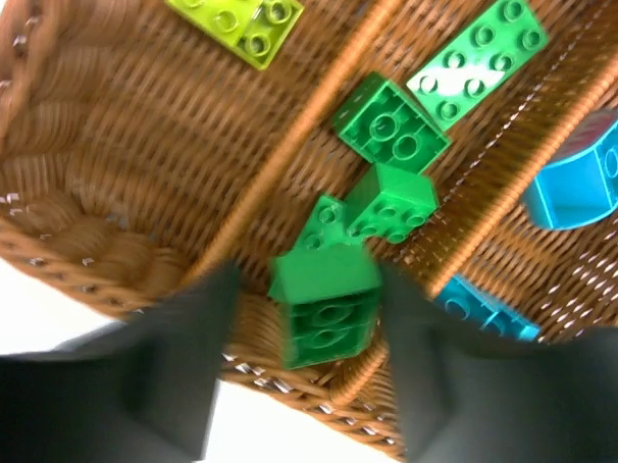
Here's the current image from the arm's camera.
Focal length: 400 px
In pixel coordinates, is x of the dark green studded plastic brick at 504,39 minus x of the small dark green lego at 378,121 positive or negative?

Positive

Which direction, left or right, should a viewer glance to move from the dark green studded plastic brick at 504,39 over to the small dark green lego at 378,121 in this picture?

Left

